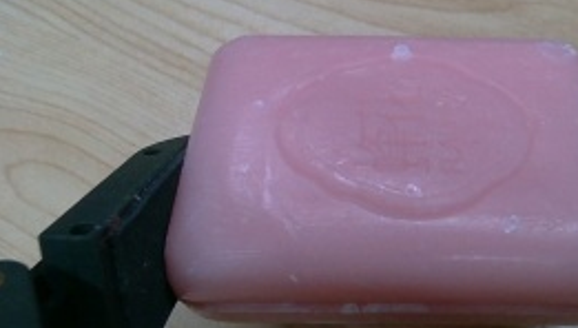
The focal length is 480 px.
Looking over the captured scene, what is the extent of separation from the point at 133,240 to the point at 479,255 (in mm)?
48

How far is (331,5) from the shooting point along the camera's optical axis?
0.161m

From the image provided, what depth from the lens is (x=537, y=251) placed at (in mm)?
65

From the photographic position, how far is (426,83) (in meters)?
0.080

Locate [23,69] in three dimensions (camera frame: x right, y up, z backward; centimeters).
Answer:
(-8.3, 3.0, -16.5)

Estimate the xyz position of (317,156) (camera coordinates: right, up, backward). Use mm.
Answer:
(5, 1, -76)

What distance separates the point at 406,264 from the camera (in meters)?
0.067

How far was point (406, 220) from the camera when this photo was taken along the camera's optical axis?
69mm

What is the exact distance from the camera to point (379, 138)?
0.250 feet

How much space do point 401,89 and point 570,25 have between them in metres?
0.102

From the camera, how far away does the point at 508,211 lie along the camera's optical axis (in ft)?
0.221

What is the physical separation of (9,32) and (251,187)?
0.455ft

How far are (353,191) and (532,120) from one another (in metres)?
0.033

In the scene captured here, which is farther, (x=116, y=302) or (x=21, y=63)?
(x=21, y=63)

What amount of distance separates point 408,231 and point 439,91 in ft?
0.085

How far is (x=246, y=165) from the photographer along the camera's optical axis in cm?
7.8

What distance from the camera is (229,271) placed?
0.072m

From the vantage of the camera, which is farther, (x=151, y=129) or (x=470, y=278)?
(x=151, y=129)

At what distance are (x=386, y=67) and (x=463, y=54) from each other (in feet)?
0.047

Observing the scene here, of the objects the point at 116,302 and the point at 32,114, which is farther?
the point at 32,114

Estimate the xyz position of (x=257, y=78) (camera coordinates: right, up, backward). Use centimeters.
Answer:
(-0.5, 1.5, -8.6)
